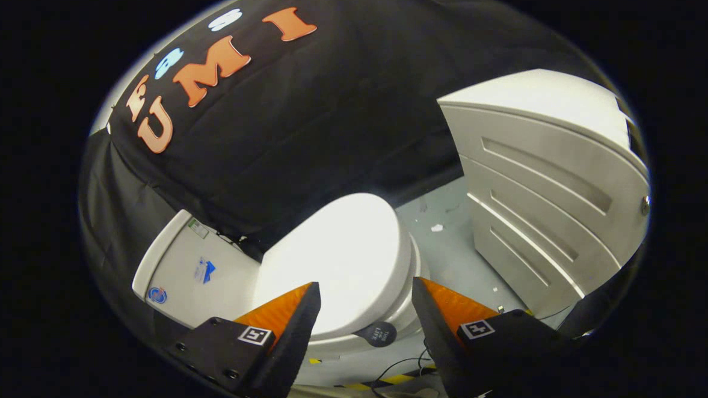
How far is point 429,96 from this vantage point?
0.804 m

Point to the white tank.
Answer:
[196,277]

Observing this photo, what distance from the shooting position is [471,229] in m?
0.711

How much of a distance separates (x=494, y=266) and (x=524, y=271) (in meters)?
0.192

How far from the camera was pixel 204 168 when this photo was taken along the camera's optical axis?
0.810 meters

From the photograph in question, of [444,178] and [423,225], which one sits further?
[444,178]

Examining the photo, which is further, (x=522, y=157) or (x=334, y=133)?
(x=334, y=133)

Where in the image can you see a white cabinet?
(545, 192)

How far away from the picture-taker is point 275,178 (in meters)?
0.940

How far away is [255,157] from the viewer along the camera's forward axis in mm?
851

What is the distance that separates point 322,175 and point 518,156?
0.880 metres

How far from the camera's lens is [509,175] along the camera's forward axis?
0.773 ft

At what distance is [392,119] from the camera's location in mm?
862

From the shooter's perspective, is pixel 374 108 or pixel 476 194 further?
pixel 374 108

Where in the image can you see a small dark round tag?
[380,333]

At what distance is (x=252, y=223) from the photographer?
3.580ft

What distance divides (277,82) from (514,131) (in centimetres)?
88.9

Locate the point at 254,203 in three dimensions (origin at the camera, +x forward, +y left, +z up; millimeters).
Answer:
(1003, 554, -24)

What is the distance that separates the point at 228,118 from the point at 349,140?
606 millimetres

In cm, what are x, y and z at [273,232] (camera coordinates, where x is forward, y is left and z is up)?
(115.9, 51.2, -24.1)
